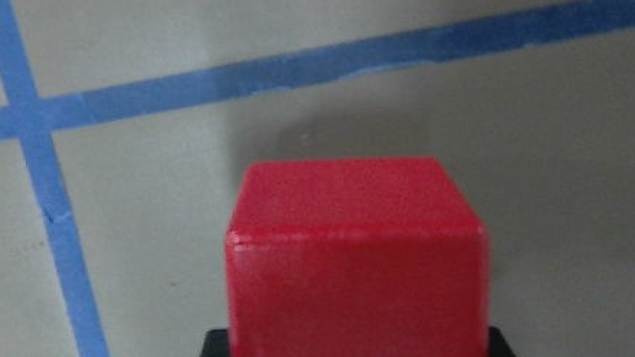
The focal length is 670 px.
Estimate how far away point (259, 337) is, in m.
0.127
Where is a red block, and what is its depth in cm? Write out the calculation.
Pixel: (357, 258)
Edges: (229, 309), (485, 305)
Span in pixels = sqrt((485 - 229)^2 + (309 - 305)^2) = 256 px
Actual span ≈ 4.9 cm
Distance from the camera = focal length * actual span / span in pixels = 670 * 4.9 / 256 = 12.8 cm
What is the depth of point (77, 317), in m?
0.214
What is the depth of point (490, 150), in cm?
19.1
